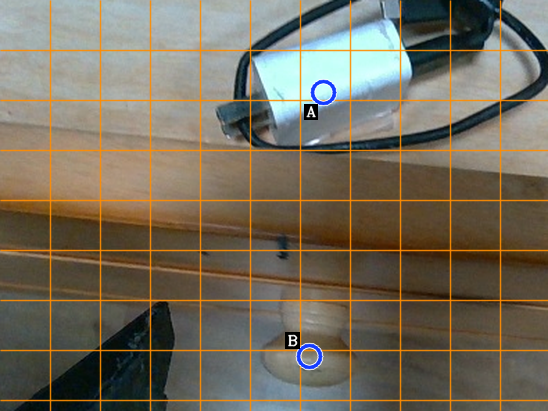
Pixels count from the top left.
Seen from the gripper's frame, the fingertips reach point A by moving 1.5 centimeters left, 1.2 centimeters up and 8.4 centimeters forward.
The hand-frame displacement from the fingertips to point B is 1.6 centimeters left, 2.5 centimeters down and 1.4 centimeters forward.
